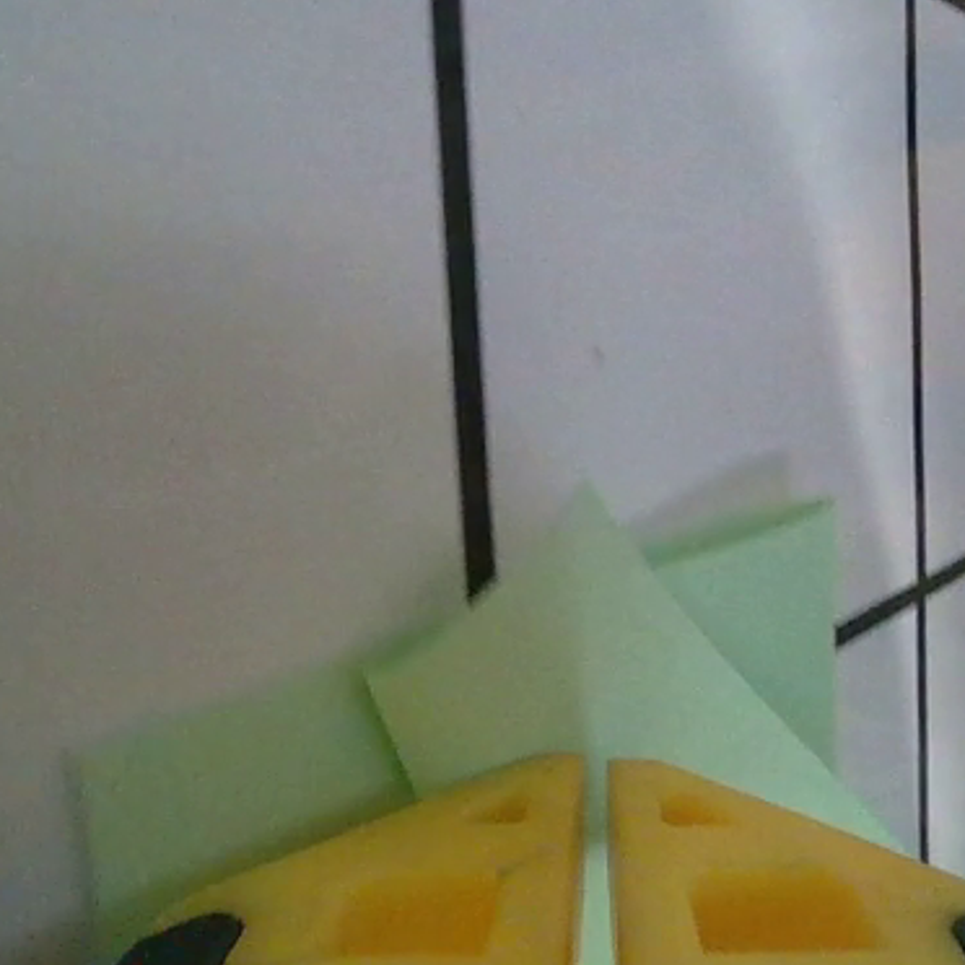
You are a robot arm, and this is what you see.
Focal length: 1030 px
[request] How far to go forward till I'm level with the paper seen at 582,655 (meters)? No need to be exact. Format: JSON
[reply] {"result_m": 0.01}
